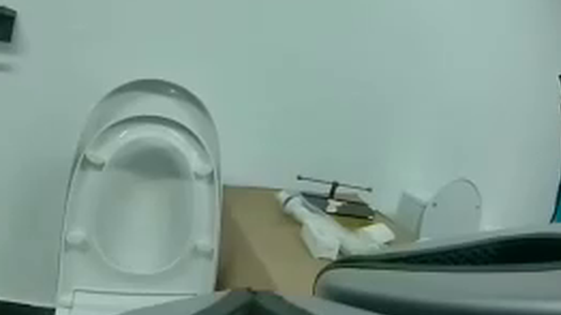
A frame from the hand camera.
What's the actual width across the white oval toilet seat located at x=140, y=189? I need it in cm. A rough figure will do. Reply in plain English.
The breadth of the white oval toilet seat located at x=140, y=189 is about 35 centimetres.
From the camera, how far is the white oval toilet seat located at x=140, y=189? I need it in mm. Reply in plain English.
The depth of the white oval toilet seat located at x=140, y=189 is 777 millimetres.
